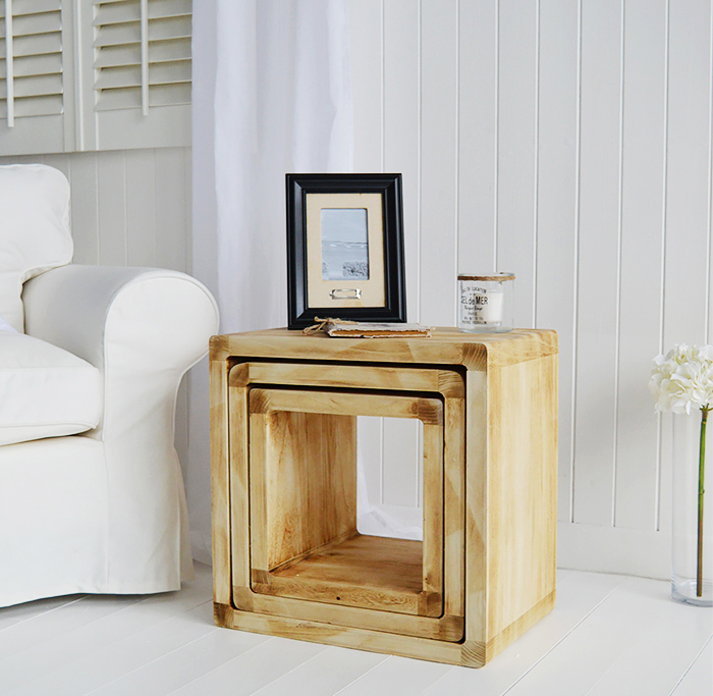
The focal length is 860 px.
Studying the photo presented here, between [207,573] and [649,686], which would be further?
[207,573]

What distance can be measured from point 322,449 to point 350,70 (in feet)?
2.57

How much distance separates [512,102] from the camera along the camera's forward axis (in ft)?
5.63

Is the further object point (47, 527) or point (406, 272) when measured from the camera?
point (406, 272)

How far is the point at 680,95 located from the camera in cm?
158

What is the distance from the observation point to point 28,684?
117cm

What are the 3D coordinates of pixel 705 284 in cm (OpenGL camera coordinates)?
(64, 12, -158)

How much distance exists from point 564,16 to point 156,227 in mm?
1040

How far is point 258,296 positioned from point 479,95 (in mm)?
615

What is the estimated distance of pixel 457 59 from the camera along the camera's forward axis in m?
1.76

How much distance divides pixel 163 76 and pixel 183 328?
0.78 meters

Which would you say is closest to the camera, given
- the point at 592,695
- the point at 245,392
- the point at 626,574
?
the point at 592,695

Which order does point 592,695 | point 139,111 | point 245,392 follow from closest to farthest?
point 592,695 < point 245,392 < point 139,111

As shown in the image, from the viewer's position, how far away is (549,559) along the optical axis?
146 centimetres

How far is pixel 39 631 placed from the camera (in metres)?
1.38

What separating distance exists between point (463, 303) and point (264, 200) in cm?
62

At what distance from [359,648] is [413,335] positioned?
0.48 m

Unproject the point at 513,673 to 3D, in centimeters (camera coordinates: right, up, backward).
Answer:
(22, -46, -121)

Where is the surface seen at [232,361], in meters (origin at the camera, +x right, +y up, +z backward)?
(-0.20, -0.02, -1.40)

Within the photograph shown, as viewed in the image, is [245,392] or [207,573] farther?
[207,573]

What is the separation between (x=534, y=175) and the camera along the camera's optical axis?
5.59ft

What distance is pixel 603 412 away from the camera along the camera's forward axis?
1669 millimetres

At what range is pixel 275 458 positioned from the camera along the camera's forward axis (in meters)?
1.41
